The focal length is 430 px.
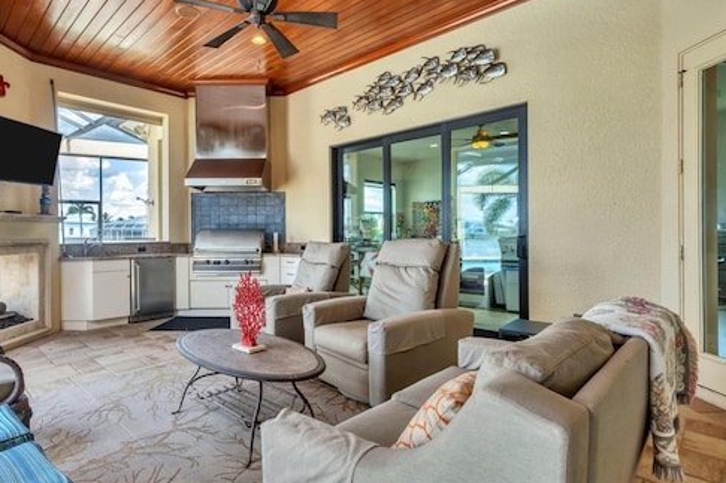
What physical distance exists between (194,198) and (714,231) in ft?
16.8

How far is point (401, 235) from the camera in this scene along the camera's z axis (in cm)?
467

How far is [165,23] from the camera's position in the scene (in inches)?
142

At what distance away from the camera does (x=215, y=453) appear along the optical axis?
6.72 ft

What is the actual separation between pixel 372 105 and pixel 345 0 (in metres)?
1.31

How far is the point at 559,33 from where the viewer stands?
134 inches

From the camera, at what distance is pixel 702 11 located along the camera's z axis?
280cm

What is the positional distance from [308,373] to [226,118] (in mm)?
4077

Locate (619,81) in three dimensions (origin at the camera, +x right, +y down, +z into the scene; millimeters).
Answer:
(1768, -1121, 3165)

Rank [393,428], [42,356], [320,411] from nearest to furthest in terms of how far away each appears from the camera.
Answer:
[393,428]
[320,411]
[42,356]

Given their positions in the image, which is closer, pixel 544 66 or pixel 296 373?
pixel 296 373

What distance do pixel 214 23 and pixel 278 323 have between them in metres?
2.66

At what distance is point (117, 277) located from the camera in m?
4.56

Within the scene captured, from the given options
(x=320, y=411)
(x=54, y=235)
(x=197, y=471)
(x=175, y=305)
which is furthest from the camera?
(x=175, y=305)

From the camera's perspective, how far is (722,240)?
9.49 feet

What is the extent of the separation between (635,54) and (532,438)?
3.20 metres

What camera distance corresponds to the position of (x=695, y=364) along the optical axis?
1794 millimetres

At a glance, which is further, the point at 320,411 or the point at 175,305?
the point at 175,305

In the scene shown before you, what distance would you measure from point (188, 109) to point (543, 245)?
179 inches

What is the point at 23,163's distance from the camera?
11.8ft

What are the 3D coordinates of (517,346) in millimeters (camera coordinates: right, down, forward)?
(379, 260, 1124)

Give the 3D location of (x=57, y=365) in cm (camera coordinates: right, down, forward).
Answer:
(-246, 100, 325)

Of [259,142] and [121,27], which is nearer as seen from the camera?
[121,27]
